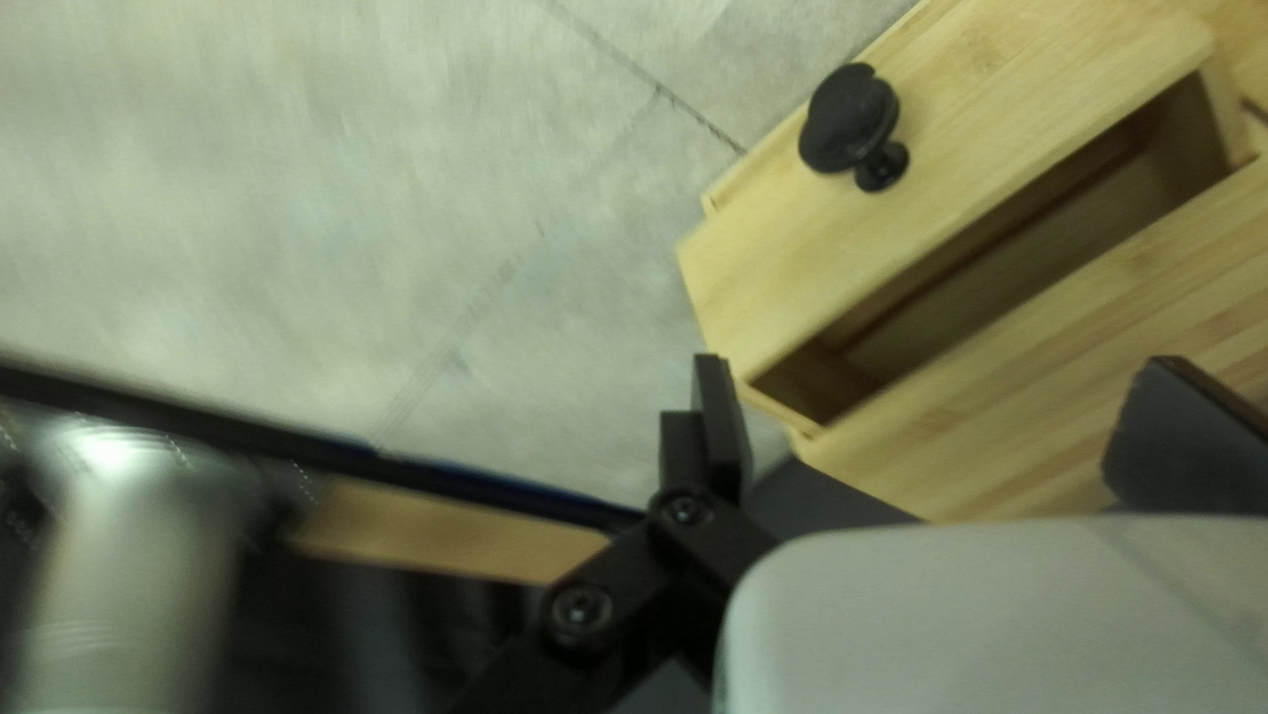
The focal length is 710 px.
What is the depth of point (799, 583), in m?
0.075
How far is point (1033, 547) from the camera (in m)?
0.078
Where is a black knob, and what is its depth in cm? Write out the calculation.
Position in the image: (852, 118)
Edges: (843, 170), (880, 79)
Apparent span = sqrt((880 - 843)^2 + (170 - 79)^2) = 98 px
Physical span ≈ 2.7 cm
Depth = focal length * physical span / apparent span = 710 * 2.7 / 98 = 19.6 cm
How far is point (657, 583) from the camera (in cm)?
10.0
